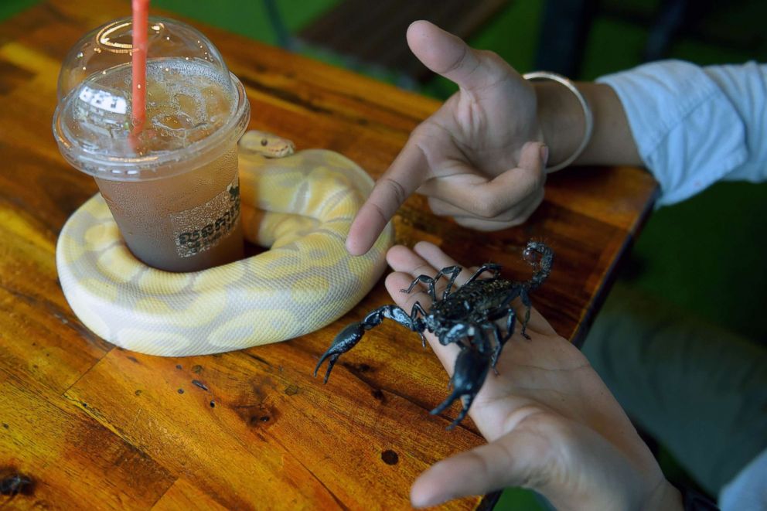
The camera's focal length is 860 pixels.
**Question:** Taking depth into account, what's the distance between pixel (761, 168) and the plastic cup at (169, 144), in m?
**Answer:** 0.403

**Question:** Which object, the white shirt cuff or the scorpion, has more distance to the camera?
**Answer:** white shirt cuff

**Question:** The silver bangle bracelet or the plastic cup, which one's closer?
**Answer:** plastic cup

